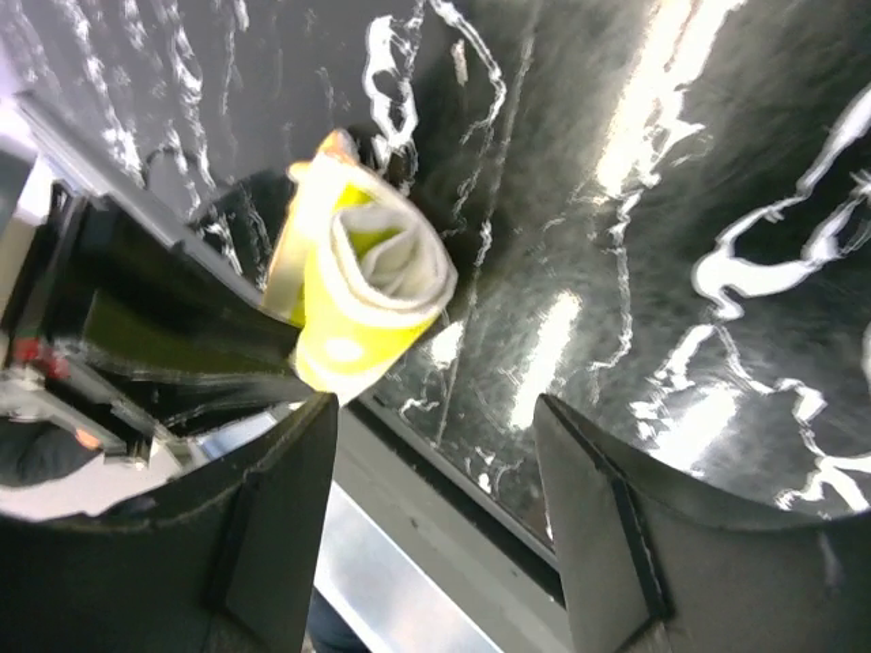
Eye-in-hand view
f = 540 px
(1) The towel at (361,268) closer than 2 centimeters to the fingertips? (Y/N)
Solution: N
